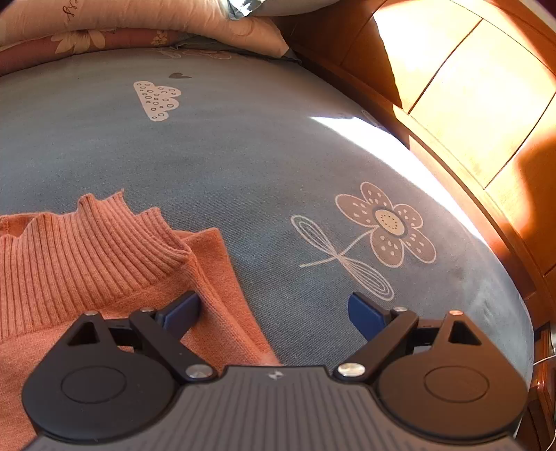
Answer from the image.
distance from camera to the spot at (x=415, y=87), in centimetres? 48.7
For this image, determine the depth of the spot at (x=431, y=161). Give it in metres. 0.513
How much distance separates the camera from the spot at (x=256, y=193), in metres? 0.254
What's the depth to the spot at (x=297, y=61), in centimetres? 69.1
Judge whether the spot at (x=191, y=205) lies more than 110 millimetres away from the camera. Yep
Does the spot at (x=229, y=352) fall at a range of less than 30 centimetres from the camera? Yep
